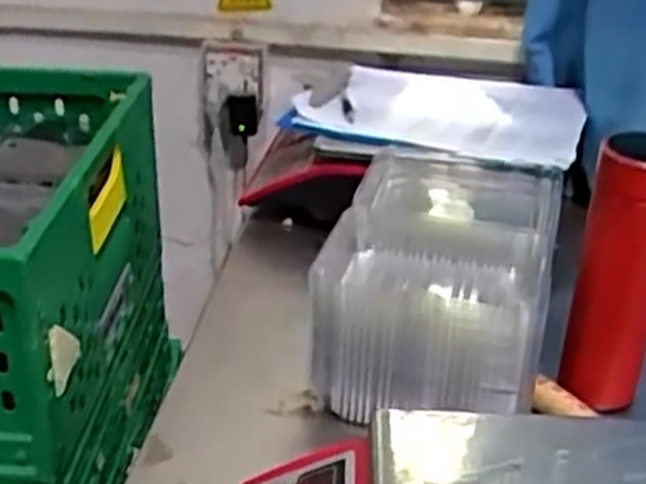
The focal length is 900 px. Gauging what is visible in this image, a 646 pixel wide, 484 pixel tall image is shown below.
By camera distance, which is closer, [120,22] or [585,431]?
[585,431]

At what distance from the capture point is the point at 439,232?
769 millimetres

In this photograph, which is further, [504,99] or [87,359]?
[504,99]

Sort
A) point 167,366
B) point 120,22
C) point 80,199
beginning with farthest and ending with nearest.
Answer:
point 120,22
point 167,366
point 80,199

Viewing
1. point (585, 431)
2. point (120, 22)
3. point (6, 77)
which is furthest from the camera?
point (120, 22)

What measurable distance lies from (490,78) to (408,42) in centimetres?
11.9

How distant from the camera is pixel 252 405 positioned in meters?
0.74

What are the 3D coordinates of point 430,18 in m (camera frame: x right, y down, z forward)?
(0.148, -0.307, 1.241)

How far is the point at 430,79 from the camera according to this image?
1.16 m

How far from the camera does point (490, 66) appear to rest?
3.869 feet

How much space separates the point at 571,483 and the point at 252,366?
0.36m

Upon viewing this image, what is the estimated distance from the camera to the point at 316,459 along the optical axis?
582 mm

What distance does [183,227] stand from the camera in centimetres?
132.4

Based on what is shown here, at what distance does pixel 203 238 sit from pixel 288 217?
0.32 meters

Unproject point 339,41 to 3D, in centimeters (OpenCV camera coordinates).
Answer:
(2.1, -26.0, 116.9)

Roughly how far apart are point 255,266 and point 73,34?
49.9 cm

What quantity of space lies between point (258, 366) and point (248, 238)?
0.24 meters

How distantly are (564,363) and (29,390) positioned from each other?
16.25 inches

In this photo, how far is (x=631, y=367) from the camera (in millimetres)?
725

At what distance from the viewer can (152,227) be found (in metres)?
0.93

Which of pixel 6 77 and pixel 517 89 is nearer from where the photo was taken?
pixel 6 77

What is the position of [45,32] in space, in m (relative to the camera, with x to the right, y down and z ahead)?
(-0.383, -0.289, 1.249)

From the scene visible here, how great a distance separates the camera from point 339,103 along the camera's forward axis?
0.99m
